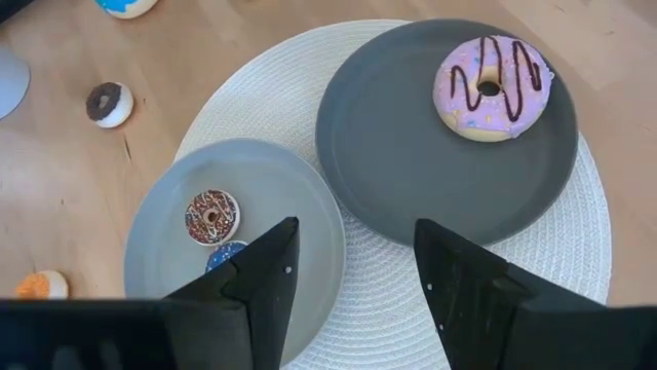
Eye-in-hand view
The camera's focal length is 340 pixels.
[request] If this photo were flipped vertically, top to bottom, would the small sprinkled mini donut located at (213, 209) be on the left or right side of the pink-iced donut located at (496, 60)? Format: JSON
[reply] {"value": "left"}
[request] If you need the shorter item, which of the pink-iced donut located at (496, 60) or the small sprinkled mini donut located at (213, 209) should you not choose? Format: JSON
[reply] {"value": "the pink-iced donut"}
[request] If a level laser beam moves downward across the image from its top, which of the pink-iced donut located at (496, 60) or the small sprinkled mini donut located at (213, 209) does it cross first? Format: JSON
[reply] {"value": "the pink-iced donut"}
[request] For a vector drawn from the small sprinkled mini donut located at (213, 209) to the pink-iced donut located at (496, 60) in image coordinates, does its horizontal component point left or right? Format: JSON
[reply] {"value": "right"}
